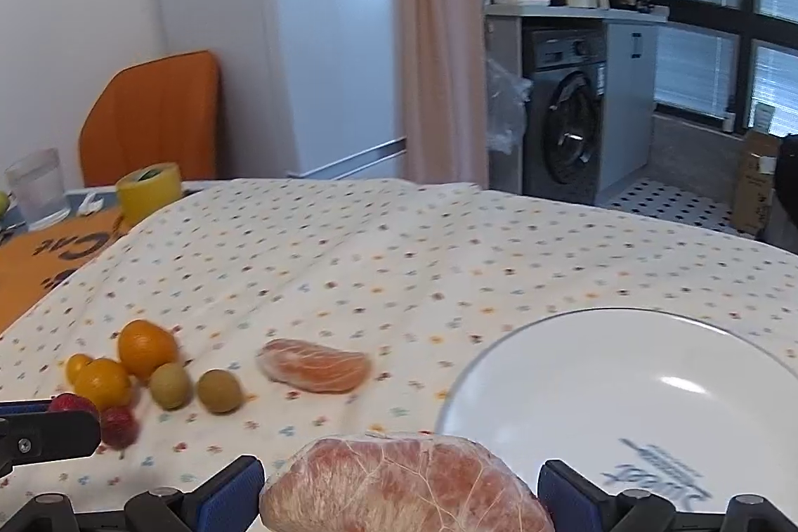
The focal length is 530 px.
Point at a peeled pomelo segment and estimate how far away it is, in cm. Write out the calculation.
Location: (308, 365)
Endpoints: (308, 390), (317, 344)
Apparent size = √((317 − 308)² + (390 − 344)²) = 47 px
Real size ≈ 2.7 cm
Depth = focal length × real size / apparent size = 530 × 2.7 / 47 = 30.4 cm
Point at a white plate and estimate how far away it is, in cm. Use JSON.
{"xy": [666, 403], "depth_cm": 26.0}
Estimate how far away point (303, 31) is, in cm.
90.9
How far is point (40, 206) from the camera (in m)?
0.586
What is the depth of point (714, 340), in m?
0.261
